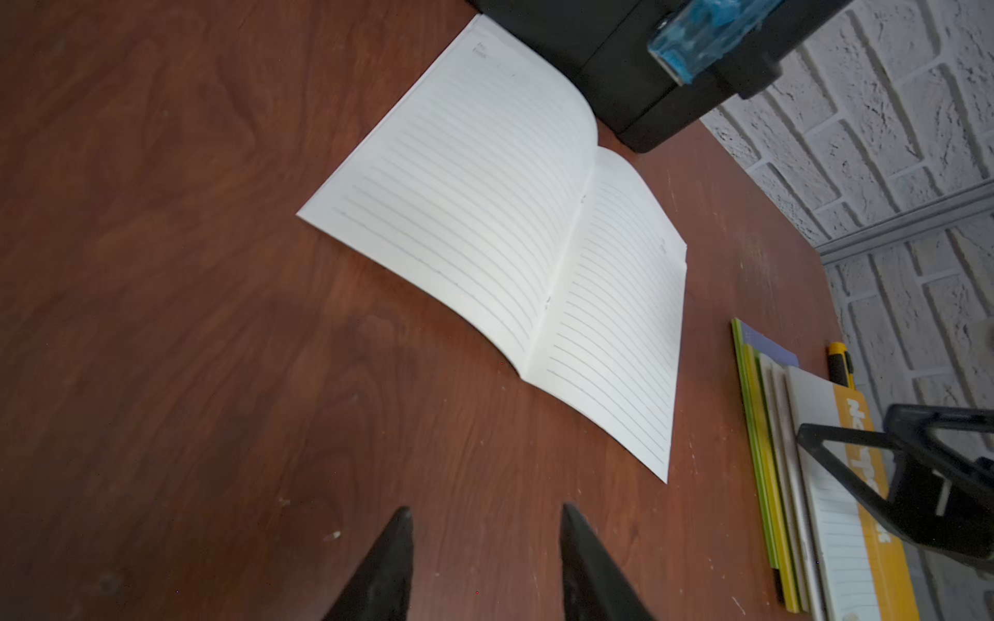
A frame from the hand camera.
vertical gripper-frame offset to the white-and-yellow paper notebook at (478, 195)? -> 0.05 meters up
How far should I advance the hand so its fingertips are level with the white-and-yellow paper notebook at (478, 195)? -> 0.16 meters
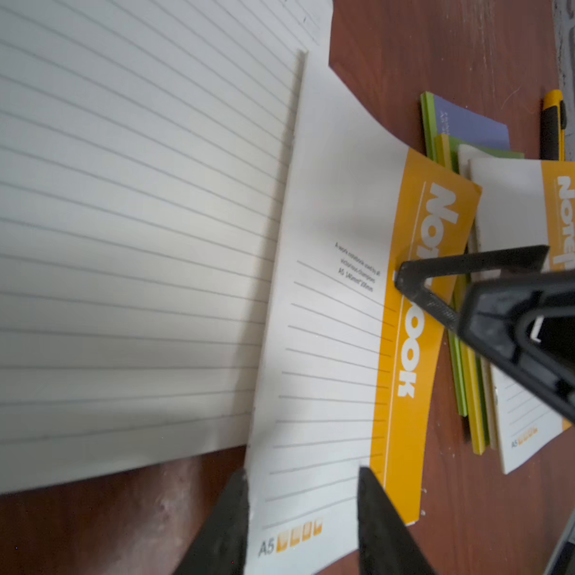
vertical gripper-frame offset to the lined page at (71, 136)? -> 0.08 meters up
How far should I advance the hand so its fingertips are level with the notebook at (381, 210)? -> 0.11 meters
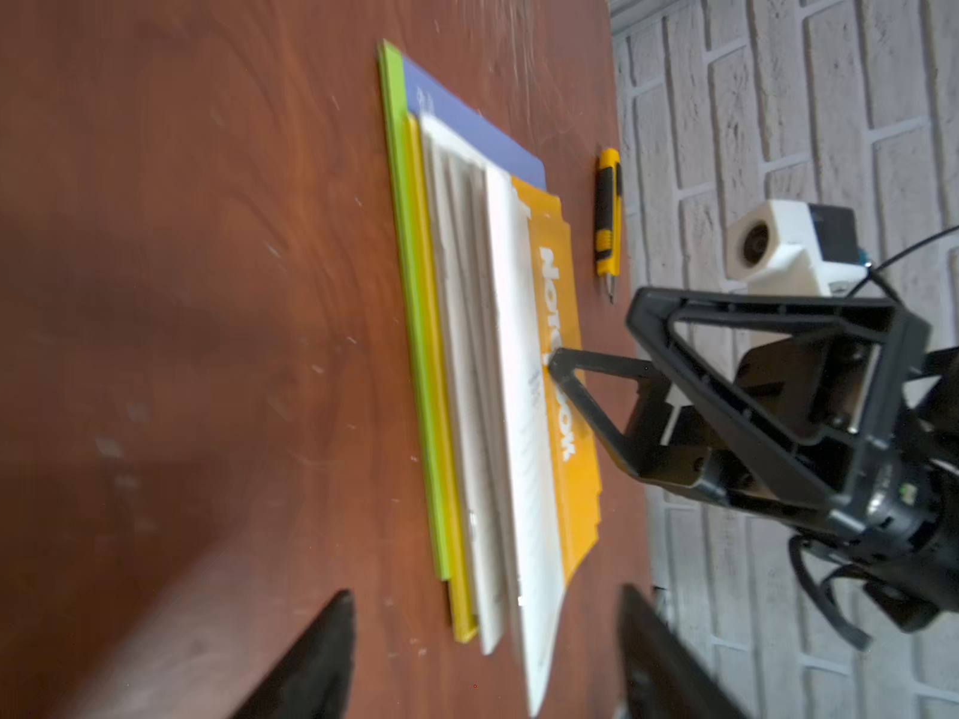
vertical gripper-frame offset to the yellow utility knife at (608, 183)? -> 0.06 meters up
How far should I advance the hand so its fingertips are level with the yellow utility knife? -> 0.36 meters
